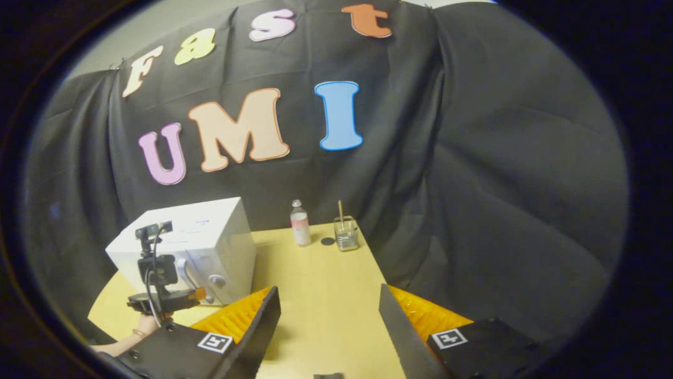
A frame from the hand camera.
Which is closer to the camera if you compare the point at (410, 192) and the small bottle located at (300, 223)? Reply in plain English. Comparing the point at (410, 192) with the small bottle located at (300, 223), the nearer to the camera is the small bottle located at (300, 223).
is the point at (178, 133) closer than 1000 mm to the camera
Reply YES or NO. YES
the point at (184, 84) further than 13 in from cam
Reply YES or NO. YES
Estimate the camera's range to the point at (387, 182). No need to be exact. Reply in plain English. From the viewpoint of this photo, the point at (387, 182) is 84 cm away.
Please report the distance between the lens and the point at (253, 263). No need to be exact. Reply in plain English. Relative to the camera, the point at (253, 263) sits at a depth of 60 cm.
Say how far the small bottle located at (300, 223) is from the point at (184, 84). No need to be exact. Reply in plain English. A straight line from the small bottle located at (300, 223) to the point at (184, 84) would be 82 cm long.
